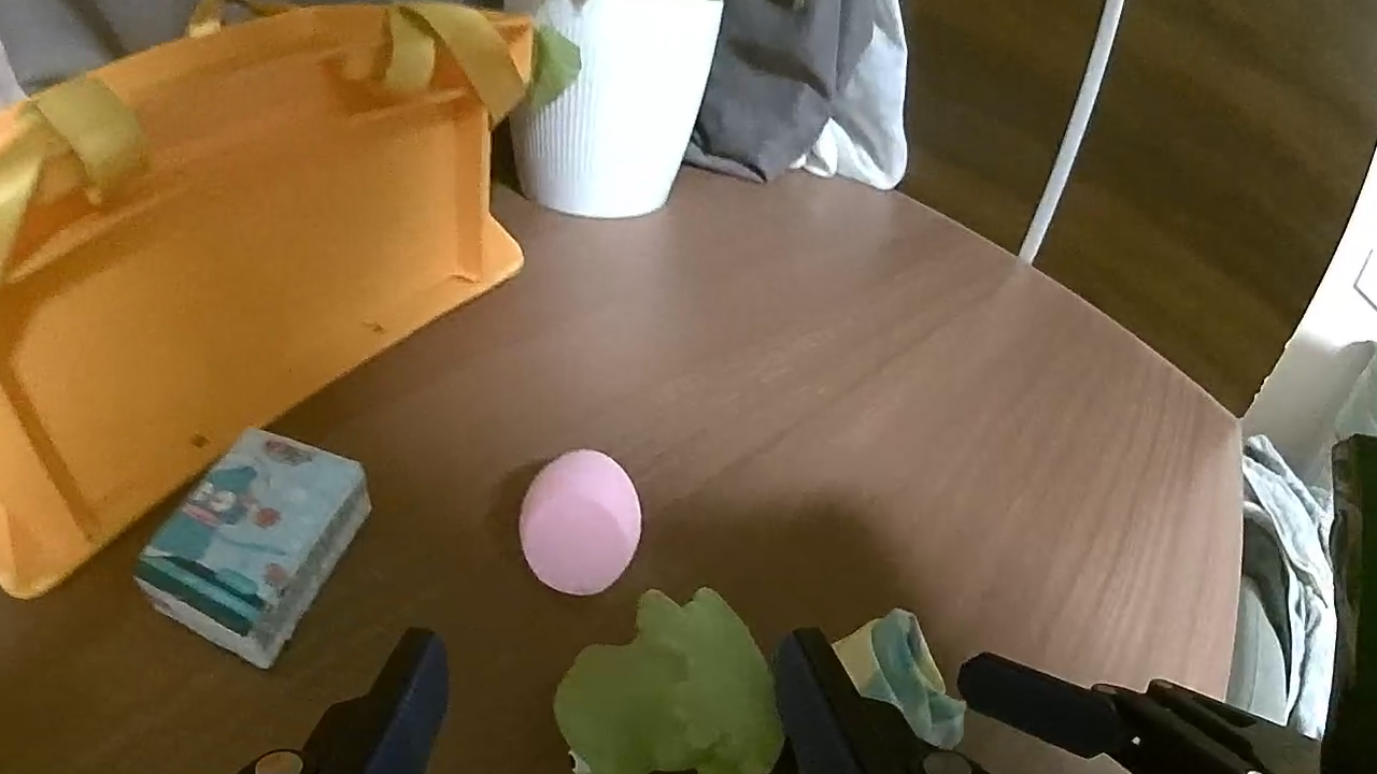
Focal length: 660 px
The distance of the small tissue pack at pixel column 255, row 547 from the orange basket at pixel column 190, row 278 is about 94 mm.
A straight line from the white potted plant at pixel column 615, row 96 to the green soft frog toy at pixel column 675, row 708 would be 332 mm long.
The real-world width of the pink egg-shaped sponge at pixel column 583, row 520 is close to 36 mm.
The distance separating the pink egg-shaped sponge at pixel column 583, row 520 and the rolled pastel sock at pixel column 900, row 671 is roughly 98 mm.
